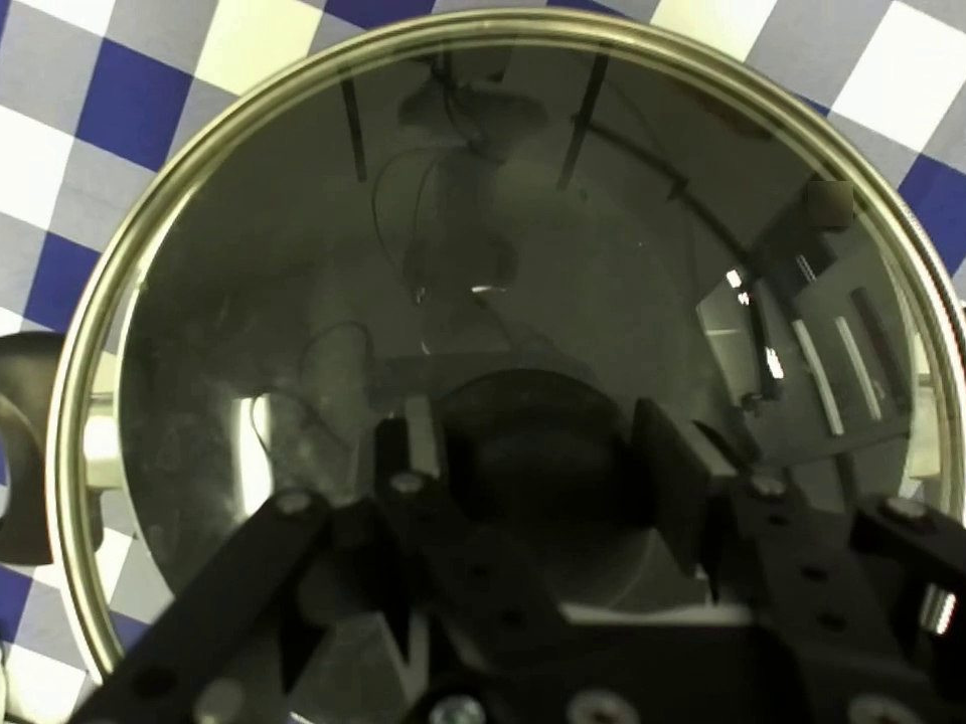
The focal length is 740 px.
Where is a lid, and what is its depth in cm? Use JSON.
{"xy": [517, 189], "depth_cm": 20.7}
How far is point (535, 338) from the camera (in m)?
0.203
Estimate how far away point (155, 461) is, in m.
0.209
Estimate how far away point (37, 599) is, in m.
0.389
